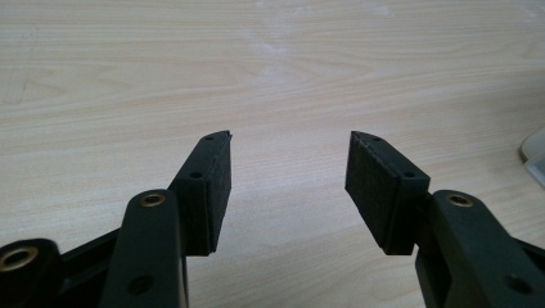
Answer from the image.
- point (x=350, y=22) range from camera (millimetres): 297
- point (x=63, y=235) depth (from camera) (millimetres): 134
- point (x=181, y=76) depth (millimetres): 210
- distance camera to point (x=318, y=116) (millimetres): 207
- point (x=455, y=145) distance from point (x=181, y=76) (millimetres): 214
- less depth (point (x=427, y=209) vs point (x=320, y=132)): point (x=427, y=209)
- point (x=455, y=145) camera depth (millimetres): 211
